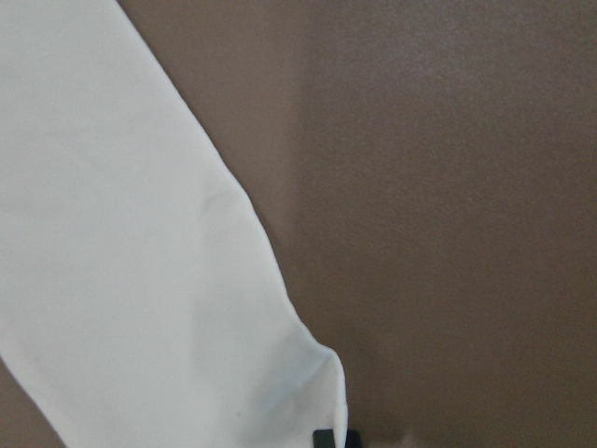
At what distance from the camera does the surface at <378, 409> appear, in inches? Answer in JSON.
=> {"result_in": 6.1}
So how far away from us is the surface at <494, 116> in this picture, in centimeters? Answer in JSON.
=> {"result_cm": 14.7}
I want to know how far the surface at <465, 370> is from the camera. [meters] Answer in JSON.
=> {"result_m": 0.149}
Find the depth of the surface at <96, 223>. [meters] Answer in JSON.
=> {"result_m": 0.174}
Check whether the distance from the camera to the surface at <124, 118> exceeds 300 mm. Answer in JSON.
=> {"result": false}
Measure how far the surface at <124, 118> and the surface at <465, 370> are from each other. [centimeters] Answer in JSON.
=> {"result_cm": 15.8}
